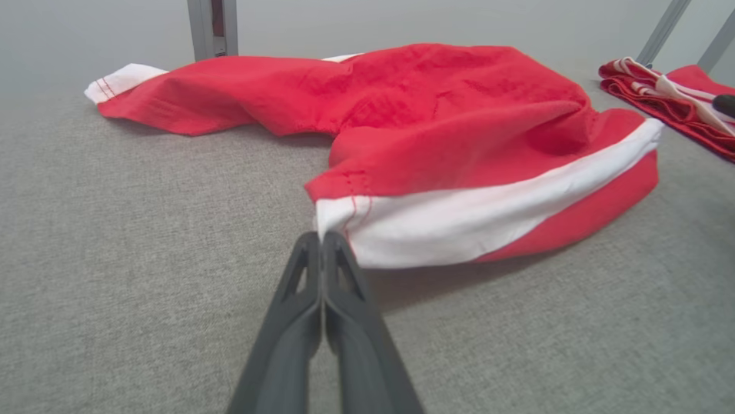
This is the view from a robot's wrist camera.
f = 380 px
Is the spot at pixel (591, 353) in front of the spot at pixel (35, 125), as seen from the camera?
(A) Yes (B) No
(A) Yes
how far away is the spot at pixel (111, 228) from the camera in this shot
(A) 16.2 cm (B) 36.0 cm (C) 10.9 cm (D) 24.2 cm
(A) 16.2 cm
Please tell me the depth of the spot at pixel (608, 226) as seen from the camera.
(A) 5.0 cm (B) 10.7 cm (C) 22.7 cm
(C) 22.7 cm
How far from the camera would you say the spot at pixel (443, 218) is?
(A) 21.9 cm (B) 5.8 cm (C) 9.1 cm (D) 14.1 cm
(D) 14.1 cm
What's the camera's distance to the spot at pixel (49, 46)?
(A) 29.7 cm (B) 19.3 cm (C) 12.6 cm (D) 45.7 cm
(D) 45.7 cm
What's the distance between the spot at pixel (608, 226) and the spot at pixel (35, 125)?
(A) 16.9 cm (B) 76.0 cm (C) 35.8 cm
(C) 35.8 cm
